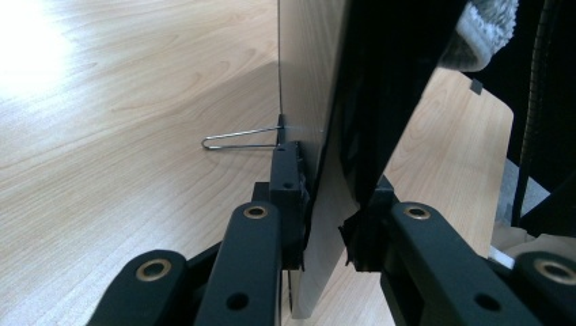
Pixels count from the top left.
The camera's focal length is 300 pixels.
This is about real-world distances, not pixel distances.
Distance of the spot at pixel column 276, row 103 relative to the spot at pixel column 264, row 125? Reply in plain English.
About 39 mm.
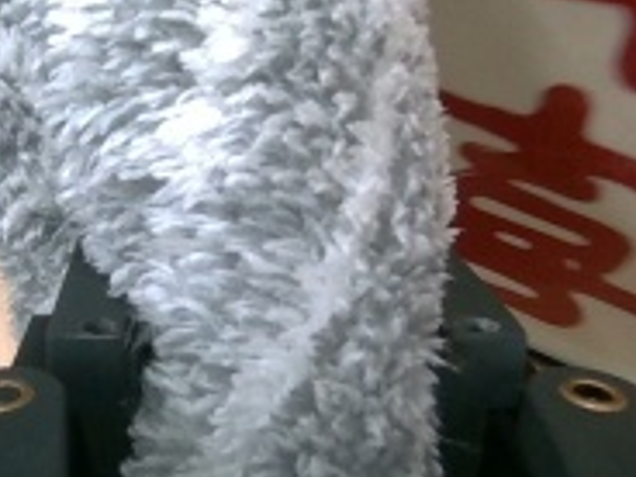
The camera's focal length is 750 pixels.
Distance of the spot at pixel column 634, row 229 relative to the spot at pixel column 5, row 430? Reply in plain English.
About 106 mm.
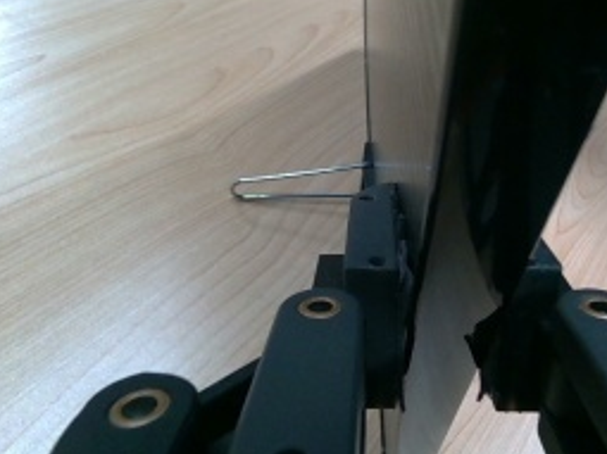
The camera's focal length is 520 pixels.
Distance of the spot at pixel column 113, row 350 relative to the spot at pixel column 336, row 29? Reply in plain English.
About 271 mm.
